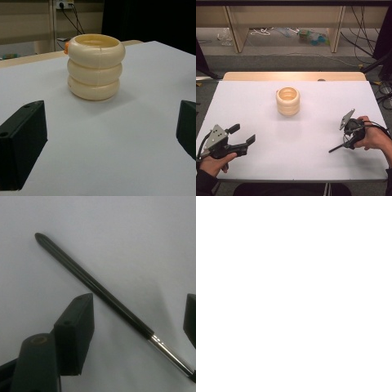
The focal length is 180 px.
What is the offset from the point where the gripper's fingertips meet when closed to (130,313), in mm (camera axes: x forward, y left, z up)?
(17, 1, -7)

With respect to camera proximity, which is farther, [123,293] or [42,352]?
[123,293]

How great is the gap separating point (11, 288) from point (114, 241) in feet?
0.264

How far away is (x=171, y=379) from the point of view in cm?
13.2

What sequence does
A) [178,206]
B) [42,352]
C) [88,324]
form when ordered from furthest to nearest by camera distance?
[178,206] → [88,324] → [42,352]

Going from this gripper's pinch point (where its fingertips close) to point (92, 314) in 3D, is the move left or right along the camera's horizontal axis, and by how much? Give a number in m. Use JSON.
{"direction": "left", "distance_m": 0.027}

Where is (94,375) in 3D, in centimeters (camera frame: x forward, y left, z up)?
(13.5, 0.2, -6.2)

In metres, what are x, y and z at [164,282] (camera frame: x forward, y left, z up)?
(0.129, -0.050, 0.009)

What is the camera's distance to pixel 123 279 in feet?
0.426

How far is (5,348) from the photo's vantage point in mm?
137

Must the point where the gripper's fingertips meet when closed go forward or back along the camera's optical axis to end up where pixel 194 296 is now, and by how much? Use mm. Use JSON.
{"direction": "back", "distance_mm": 21}

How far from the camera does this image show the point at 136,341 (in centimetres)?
13.2

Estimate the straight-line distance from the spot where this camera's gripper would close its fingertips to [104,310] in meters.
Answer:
0.030

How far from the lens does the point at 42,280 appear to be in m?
0.133

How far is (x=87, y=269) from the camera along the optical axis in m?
0.131

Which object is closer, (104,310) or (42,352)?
(42,352)

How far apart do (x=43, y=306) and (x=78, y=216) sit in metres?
0.069

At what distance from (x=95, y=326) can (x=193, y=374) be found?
0.276ft

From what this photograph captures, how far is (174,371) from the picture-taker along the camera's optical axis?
131 millimetres

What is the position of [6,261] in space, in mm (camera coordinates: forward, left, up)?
(134, 63, 23)

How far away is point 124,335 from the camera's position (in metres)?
0.132

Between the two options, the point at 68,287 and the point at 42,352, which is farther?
the point at 68,287

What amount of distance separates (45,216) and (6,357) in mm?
104

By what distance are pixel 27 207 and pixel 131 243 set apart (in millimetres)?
77

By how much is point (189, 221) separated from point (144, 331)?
0.294ft

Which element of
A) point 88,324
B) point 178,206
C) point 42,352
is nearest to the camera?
point 42,352

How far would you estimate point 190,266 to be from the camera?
12.7 centimetres
